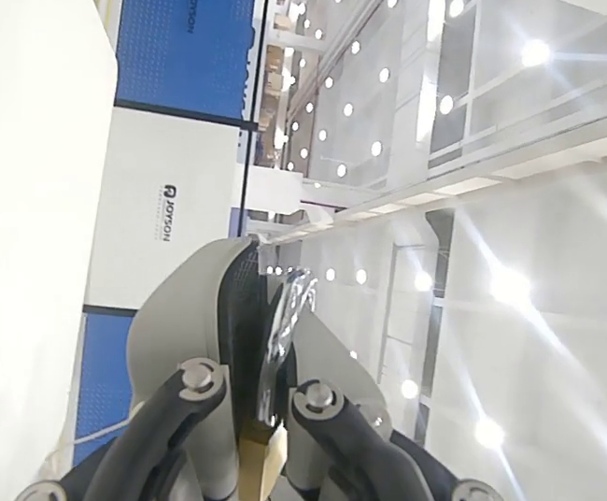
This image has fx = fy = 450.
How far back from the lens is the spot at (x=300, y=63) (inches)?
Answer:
Looks like 389 in.
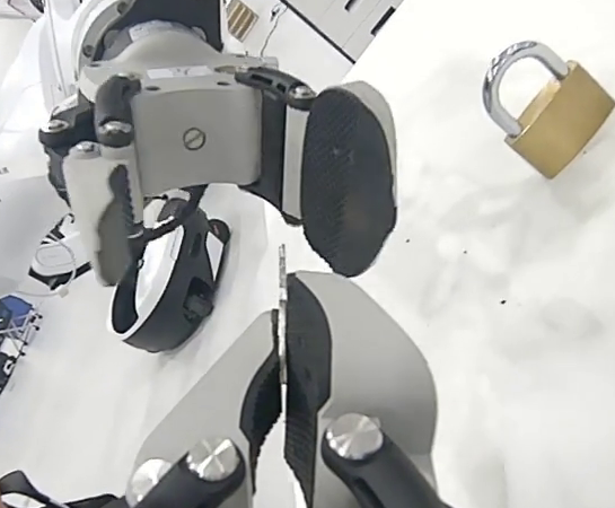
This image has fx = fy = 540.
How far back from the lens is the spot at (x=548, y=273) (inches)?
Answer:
Looks like 10 in.
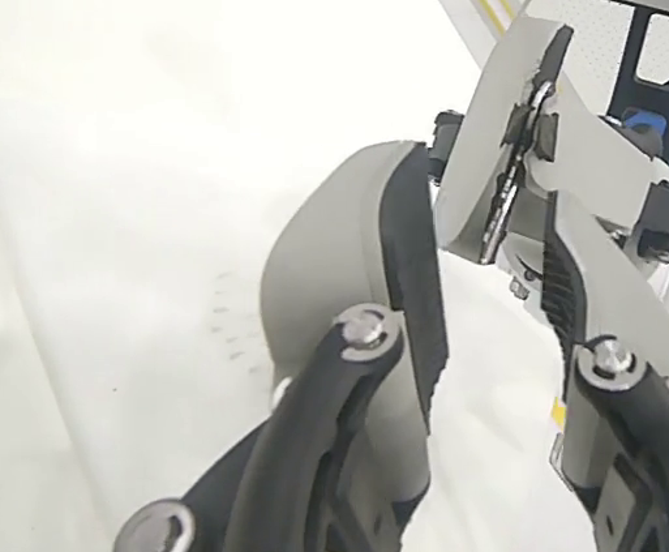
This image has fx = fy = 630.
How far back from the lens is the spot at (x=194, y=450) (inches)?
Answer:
Looks like 11 in.
